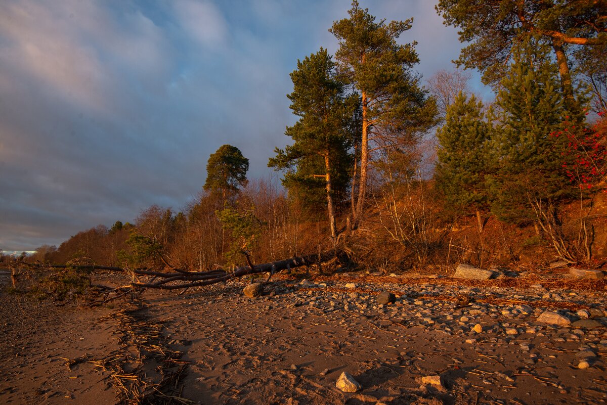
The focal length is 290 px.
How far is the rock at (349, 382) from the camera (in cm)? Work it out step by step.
Endpoints: (339, 375), (359, 390)
True size ~ 22.8 cm
Size in the image = sqrt((359 - 339)**2 + (390 - 375)**2) = 25 px
Depth = focal length * true size / size in the image = 290 * 22.8 / 25 = 264.5 cm
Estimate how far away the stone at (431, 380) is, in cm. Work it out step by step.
Endpoints: (420, 380), (441, 380)
True size ~ 18.6 cm
Size in the image = 441 - 420 = 21 px
Depth = focal length * true size / size in the image = 290 * 18.6 / 21 = 256.9 cm
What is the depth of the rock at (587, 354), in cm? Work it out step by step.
Endpoints: (575, 355), (595, 353)
True size ~ 20.7 cm
Size in the image = sqrt((595 - 575)**2 + (355 - 353)**2) = 20 px
Depth = focal length * true size / size in the image = 290 * 20.7 / 20 = 300.1 cm
